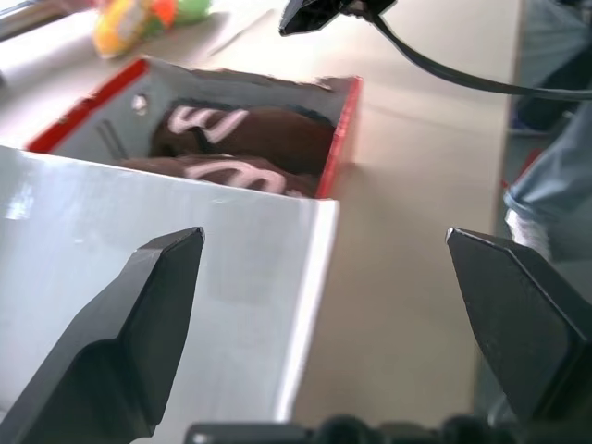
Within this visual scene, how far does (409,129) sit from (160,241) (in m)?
0.242

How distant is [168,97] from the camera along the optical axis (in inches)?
10.41

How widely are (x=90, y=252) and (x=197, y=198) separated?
2.19 inches

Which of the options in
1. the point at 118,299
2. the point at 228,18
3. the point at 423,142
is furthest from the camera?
the point at 228,18

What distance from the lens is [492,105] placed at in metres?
0.292

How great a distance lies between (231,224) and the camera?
0.157 meters

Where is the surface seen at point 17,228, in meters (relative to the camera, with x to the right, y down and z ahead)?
(-0.134, 0.002, 0.174)

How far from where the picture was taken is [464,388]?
6.02 inches

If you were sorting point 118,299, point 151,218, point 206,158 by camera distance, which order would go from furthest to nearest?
point 206,158
point 151,218
point 118,299

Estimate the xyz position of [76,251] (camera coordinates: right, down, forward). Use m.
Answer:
(-0.101, 0.012, 0.166)

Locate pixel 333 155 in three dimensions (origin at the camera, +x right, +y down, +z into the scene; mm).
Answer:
(18, -33, 175)

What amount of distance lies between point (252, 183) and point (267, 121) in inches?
2.20

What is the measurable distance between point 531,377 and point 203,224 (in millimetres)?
127

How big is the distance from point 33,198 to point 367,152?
0.206 m

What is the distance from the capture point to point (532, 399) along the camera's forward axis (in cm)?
6.8

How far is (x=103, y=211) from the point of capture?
0.550 ft

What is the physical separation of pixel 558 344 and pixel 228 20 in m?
0.486

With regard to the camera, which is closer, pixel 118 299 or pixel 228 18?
pixel 118 299

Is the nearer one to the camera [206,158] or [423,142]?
[206,158]

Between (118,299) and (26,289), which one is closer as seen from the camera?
(118,299)

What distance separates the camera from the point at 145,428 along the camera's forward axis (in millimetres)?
70

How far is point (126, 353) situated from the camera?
61 mm

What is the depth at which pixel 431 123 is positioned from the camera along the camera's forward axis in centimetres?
28.3
